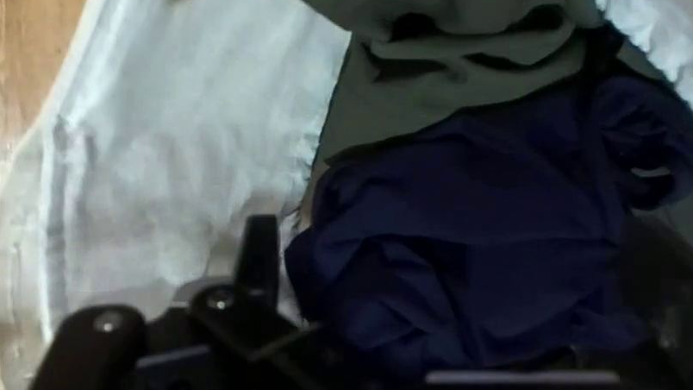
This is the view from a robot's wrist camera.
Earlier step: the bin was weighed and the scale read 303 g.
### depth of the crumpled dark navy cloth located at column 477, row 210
13.9 inches

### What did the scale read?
303 g

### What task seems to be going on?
A gripper seems to be handling or sorting pieces of fabric.

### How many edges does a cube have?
Twelve edges

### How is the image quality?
The image is dim and rather blurry, with deep shadows toward the bottom.

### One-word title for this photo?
Fabrics

